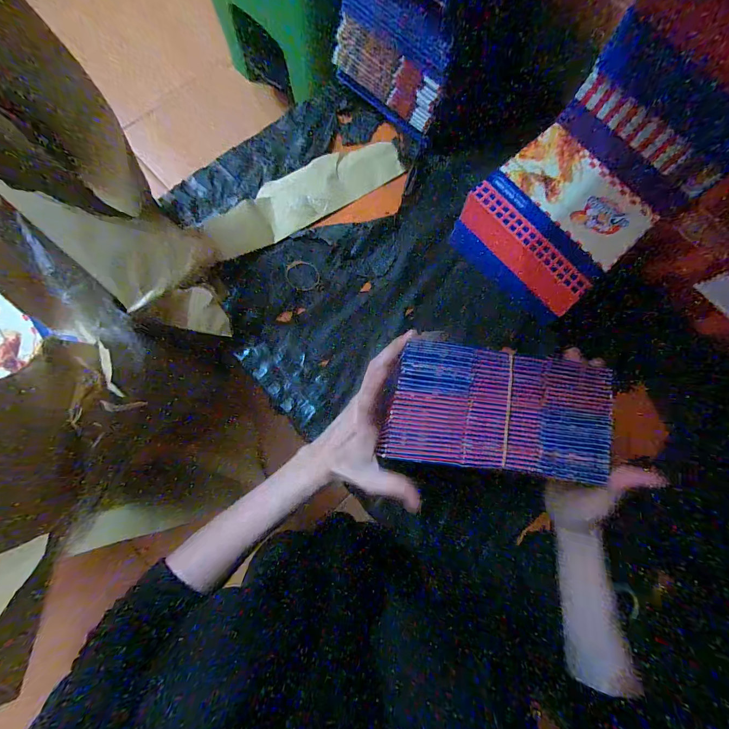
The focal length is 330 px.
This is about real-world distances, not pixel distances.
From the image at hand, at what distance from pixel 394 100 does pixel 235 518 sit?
0.542 m

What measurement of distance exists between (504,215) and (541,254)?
60mm

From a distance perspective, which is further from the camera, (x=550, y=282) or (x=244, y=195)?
(x=244, y=195)

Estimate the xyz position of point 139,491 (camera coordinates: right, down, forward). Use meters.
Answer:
(-0.280, 0.156, 0.424)

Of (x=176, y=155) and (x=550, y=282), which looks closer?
(x=550, y=282)

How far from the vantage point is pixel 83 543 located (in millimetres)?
381

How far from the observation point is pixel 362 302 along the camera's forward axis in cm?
42.9

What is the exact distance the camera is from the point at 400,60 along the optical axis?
0.420 m

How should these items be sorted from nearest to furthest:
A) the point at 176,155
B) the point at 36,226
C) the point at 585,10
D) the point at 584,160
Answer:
the point at 36,226 → the point at 585,10 → the point at 584,160 → the point at 176,155

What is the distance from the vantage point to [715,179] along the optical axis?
1.032 ft

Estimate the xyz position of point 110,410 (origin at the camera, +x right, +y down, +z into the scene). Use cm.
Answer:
(-29.8, 5.3, 40.1)

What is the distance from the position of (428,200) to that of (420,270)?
4.16 inches

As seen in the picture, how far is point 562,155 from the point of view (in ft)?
1.276

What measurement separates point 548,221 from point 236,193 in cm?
39.1

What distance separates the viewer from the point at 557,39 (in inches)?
13.56

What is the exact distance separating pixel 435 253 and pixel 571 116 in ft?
0.706

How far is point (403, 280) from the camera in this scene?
1.409 feet

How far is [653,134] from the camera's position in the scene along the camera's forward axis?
341 mm

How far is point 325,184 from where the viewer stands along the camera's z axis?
1.486 feet

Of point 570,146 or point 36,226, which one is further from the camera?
point 570,146

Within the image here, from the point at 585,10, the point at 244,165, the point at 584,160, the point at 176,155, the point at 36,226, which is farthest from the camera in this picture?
the point at 176,155

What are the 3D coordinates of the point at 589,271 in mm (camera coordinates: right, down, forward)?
(251, -105, 360)

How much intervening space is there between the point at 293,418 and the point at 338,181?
1.069 feet
